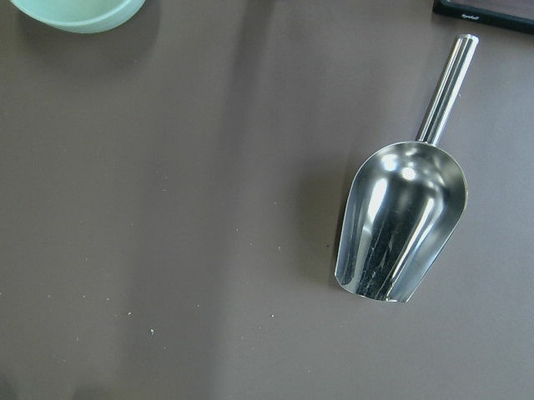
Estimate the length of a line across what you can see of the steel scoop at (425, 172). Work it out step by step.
Real span ~ 8.1 cm
Opposite edges: (385, 146), (467, 199)
Span in pixels = sqrt((467 - 385)**2 + (199 - 146)**2) = 98 px
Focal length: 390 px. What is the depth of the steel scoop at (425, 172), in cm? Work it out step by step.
Depth = focal length * real span / span in pixels = 390 * 8.1 / 98 = 32.2 cm
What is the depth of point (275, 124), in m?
0.36
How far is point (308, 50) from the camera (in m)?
0.37
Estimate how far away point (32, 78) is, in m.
0.37
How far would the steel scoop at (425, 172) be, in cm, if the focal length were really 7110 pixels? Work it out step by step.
Depth = focal length * real span / span in pixels = 7110 * 8.1 / 98 = 587.7 cm
